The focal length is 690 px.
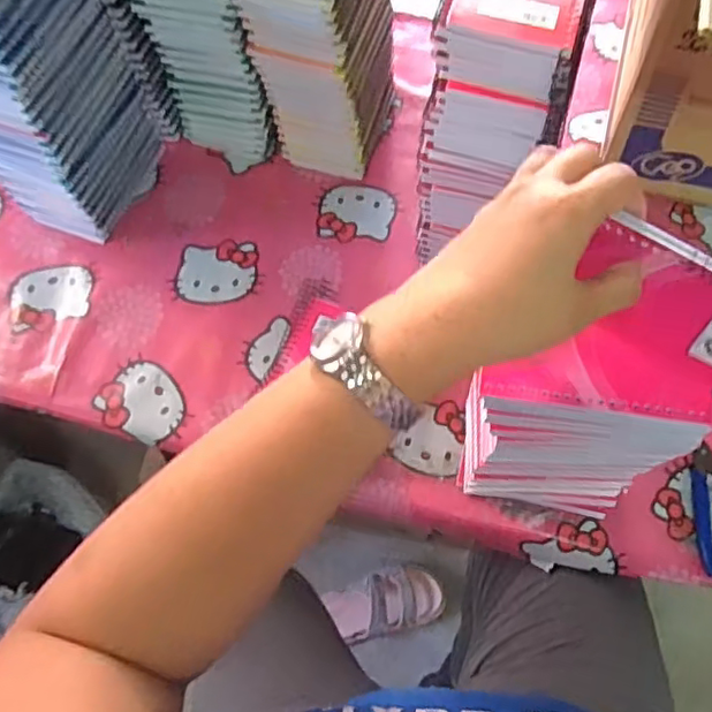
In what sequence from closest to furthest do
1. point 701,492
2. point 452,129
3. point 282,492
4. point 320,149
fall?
point 282,492 < point 452,129 < point 701,492 < point 320,149

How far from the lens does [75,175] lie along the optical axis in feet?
2.188

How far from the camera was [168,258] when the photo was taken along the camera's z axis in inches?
28.33

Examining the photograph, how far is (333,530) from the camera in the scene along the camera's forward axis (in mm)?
1320

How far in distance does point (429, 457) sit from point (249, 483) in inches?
13.00

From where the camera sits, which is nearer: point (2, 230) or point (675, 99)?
point (675, 99)

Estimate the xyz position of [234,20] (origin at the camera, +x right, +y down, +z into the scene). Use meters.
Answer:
(-0.100, -0.288, 0.624)

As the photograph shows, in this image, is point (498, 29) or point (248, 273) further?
point (248, 273)

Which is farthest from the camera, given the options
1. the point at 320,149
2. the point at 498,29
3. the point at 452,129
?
the point at 320,149

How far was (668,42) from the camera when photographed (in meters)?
0.559

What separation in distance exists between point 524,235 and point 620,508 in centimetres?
37.1

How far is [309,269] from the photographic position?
70.4cm

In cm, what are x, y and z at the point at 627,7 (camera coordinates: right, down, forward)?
(33.5, -42.5, 83.1)

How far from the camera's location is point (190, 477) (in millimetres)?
307

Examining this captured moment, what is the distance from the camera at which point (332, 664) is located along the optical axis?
0.757m

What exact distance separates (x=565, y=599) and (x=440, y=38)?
0.467 m

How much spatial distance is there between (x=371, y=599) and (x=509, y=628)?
0.619 m

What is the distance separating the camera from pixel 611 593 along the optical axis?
23.34 inches

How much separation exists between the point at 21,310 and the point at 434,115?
0.445 m

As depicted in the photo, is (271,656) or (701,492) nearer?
(701,492)

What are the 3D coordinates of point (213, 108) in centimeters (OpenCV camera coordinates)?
(-13.9, -24.9, 73.2)

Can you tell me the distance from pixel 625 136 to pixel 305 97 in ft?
1.005

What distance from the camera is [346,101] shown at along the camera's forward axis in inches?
25.70
